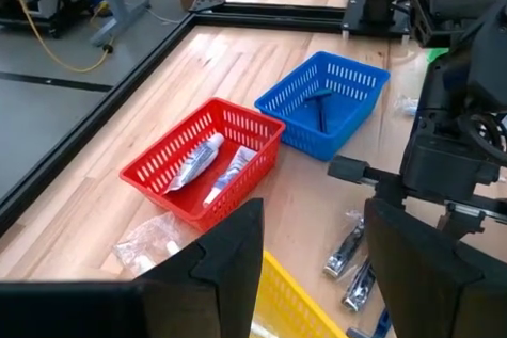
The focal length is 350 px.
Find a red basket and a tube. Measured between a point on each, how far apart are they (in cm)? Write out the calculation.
Red basket: at (252, 130), depth ≈ 41.5 cm
Tube: at (202, 157), depth ≈ 40.3 cm
Gap in the image plane ≈ 6.6 cm
Depth gap = 41.5 − 40.3 = 1.2 cm
Straight-line distance = √(gap in the image plane² + depth gap²) = √(6.6² + 1.2²) = 6.7 cm
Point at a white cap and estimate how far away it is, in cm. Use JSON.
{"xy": [216, 139], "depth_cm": 42.7}
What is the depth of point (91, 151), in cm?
45.2
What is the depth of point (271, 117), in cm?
40.0
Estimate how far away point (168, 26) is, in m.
2.582
